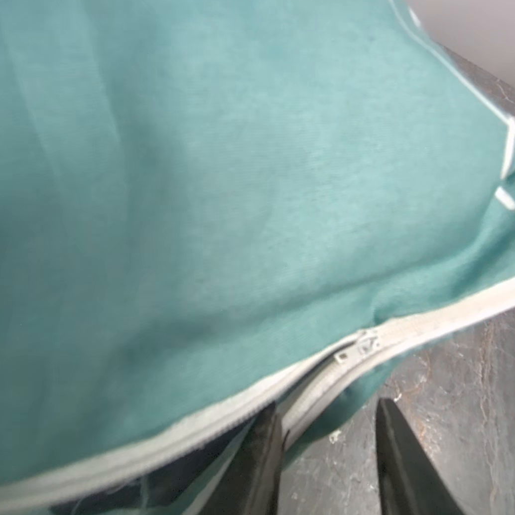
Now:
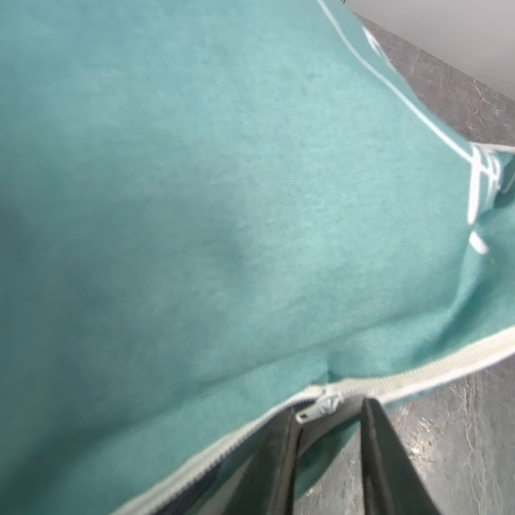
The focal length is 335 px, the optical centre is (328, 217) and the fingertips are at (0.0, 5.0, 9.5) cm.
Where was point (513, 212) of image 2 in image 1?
out of view
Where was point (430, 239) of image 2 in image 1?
[469, 188]
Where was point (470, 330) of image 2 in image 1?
[502, 269]
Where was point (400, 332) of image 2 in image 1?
[439, 271]
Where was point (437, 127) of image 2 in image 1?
[477, 92]
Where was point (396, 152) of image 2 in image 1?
[443, 109]
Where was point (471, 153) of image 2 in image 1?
[508, 117]
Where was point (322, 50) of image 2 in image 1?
[380, 18]
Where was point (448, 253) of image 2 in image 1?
[482, 204]
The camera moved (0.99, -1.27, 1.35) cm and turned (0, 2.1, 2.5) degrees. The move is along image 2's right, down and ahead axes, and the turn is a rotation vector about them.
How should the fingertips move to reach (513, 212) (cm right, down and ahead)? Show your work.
Match in image 1: out of view, so can't triangulate
Depth: about 10.2 cm
Right of the camera = (x - centre x) * depth / focal length = (513 - 328) * 10.2 / 335 = 5.6 cm
Down from the camera = (y - centre y) * depth / focal length = (212 - 217) * 10.2 / 335 = -0.2 cm
From the fingertips = (right, down, depth) - fingertips = (5.6, -0.2, 10.2) - (0.0, 5.0, 9.5) = (5.6, -5.2, 0.7) cm
If I closed now, would that point be between the fingertips? no
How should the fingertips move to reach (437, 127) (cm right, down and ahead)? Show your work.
Match in image 1: (477, 92)
Lens distortion: small, but non-square pixels can throw off triangulation
Depth: about 9.1 cm
Right of the camera = (x - centre x) * depth / focal length = (437 - 328) * 9.1 / 335 = 3.0 cm
Down from the camera = (y - centre y) * depth / focal length = (127 - 217) * 9.1 / 335 = -2.4 cm
From the fingertips = (right, down, depth) - fingertips = (3.0, -2.4, 9.1) - (0.0, 5.0, 9.5) = (3.0, -7.4, -0.4) cm
If I closed now, would that point be between the fingertips? no
